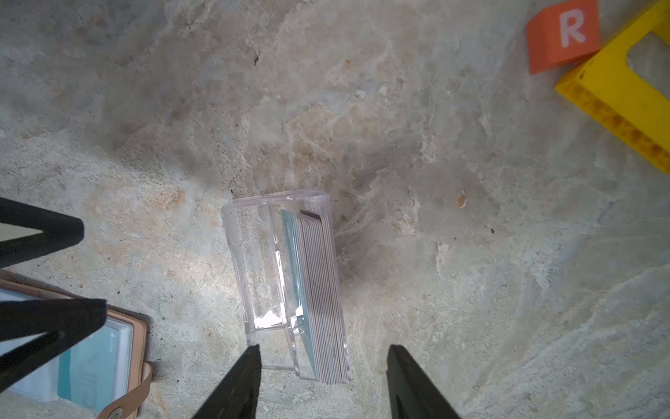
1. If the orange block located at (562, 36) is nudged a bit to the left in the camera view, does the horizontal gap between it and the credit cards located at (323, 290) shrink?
yes
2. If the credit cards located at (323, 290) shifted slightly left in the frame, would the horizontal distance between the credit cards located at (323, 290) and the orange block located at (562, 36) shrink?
no
